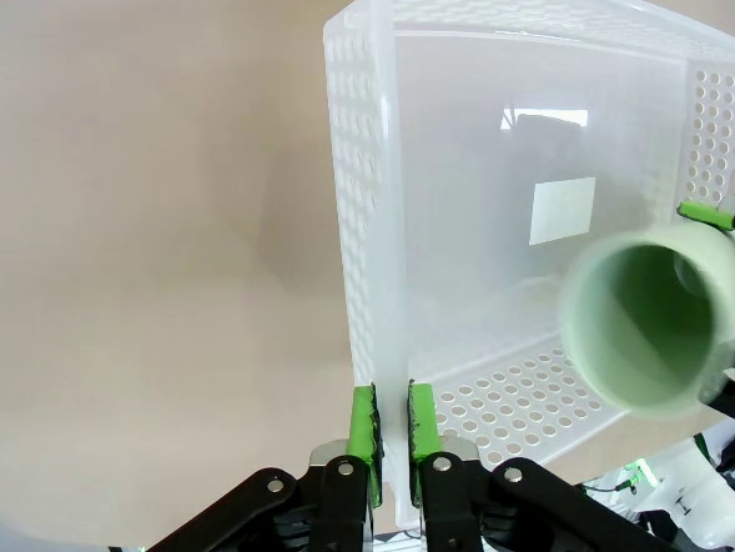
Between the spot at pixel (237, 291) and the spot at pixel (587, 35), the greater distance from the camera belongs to the spot at pixel (237, 291).
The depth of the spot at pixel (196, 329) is 25.5 cm.
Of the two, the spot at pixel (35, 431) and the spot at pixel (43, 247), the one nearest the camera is the spot at pixel (43, 247).
